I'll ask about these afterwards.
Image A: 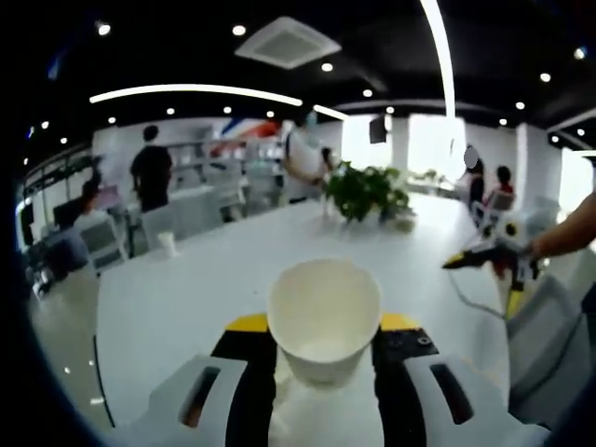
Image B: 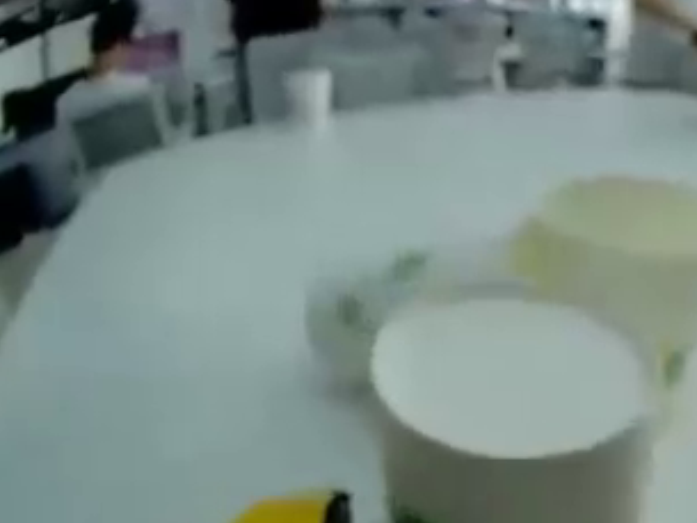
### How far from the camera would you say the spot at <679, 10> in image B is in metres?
1.02 m.

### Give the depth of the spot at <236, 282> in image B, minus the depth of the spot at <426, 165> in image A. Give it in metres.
-4.18 m.

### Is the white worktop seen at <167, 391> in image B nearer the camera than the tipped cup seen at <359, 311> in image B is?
No.

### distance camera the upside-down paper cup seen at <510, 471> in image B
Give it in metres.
0.06 m.

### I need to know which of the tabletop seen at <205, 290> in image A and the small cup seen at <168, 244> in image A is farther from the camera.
The small cup.

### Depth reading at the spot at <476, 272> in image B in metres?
0.16 m.

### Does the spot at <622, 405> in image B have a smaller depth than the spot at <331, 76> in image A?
Yes.

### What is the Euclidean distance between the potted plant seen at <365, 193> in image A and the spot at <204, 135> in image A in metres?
4.95 m.

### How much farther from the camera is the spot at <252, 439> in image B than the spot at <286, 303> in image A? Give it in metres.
0.09 m.

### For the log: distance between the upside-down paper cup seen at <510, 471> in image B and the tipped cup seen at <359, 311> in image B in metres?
0.12 m.

